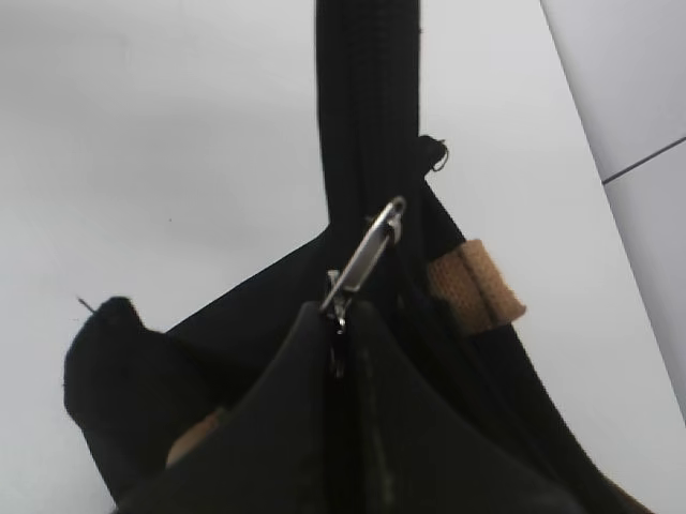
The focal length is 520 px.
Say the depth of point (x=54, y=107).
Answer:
That's 31.0 centimeters.
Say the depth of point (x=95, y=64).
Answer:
That's 32.8 centimeters.
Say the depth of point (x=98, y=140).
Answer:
That's 31.2 centimeters.
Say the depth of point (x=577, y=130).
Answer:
That's 44.8 centimeters.
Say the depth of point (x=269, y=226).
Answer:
That's 32.7 centimeters.
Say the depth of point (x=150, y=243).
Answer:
That's 30.1 centimeters.
